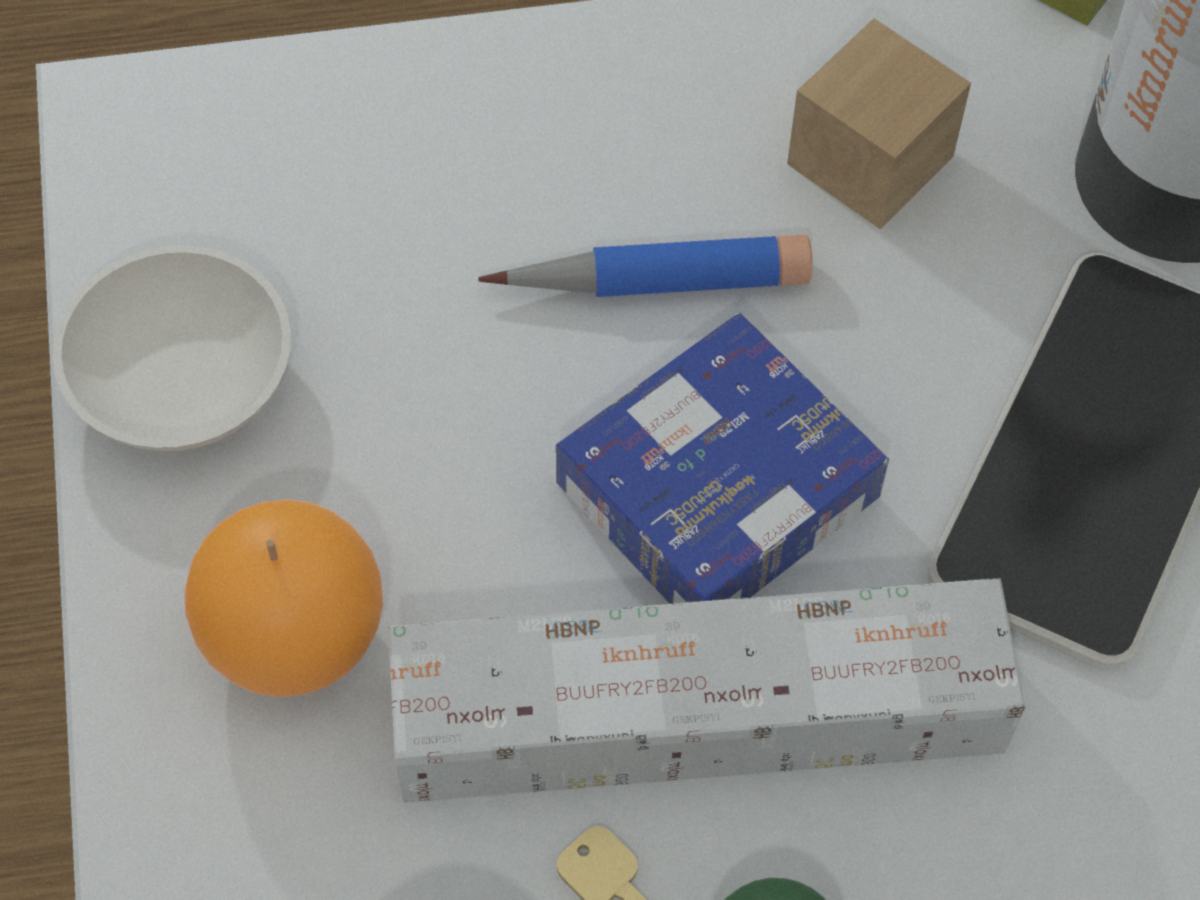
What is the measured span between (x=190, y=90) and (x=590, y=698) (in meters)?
0.309

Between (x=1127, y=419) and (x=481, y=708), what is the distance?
25.4 cm

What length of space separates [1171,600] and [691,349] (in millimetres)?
183

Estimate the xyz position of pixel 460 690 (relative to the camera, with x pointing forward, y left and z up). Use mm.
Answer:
(718, 43, -75)

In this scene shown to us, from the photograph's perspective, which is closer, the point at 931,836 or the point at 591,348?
the point at 931,836

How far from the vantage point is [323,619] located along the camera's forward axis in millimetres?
719

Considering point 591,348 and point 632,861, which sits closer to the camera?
point 632,861

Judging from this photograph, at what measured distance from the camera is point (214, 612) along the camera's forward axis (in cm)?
72.0

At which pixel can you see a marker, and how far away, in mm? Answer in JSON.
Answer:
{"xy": [671, 267], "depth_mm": 823}

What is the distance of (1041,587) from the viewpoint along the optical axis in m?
0.773

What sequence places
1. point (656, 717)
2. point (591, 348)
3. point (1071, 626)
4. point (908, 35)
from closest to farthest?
point (656, 717)
point (1071, 626)
point (591, 348)
point (908, 35)

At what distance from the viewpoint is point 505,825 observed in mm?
739

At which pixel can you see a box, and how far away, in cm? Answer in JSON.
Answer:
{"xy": [702, 689], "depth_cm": 71.9}

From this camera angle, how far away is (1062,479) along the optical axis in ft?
2.601

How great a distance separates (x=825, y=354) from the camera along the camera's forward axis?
82.6 centimetres

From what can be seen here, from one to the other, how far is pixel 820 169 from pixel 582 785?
9.98 inches

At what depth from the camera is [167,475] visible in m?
0.799

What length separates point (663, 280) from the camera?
2.706ft

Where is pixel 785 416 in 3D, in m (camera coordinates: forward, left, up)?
(0.780, -0.063, 0.011)
